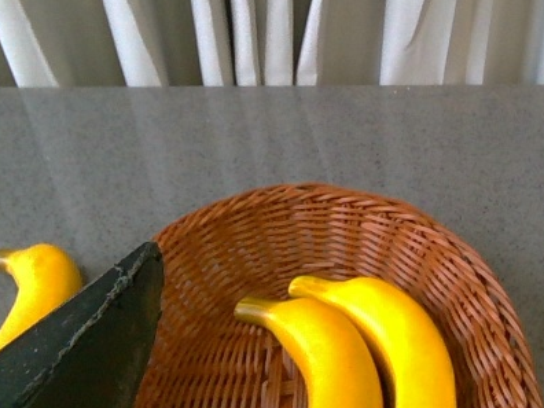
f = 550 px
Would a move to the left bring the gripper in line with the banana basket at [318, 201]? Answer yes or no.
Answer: yes
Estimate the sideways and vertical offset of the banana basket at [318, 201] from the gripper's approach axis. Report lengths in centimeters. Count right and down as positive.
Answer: (-2.8, 16.0)
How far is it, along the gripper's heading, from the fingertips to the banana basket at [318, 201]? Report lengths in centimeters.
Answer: 23.3
